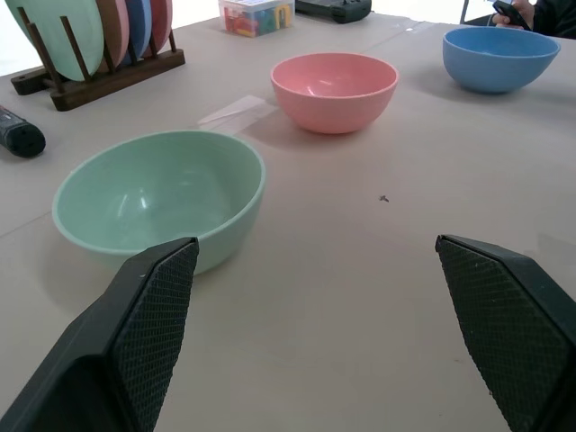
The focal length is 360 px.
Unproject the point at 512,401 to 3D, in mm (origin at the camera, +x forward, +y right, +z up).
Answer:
(71, 45, -37)

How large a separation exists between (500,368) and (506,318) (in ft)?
0.038

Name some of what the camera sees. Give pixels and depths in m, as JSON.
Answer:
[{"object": "green bowl", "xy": [157, 197], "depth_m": 0.284}]

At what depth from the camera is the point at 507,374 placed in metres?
0.072

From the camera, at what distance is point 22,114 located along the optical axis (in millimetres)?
452

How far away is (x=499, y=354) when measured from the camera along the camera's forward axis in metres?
0.074

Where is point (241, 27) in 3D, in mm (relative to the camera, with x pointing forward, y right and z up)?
(678, -89, 368)

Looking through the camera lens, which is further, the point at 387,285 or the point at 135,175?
the point at 135,175

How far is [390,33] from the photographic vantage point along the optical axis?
664mm

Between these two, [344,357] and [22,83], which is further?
[22,83]

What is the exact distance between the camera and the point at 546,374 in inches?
2.42

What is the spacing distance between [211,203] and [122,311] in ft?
0.736

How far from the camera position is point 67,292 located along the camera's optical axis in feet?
0.762

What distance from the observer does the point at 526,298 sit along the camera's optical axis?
0.066 meters

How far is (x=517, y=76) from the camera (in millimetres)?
402

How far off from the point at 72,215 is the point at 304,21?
2.283 feet

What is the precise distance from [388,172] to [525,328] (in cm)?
26.6

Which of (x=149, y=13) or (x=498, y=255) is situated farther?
(x=149, y=13)
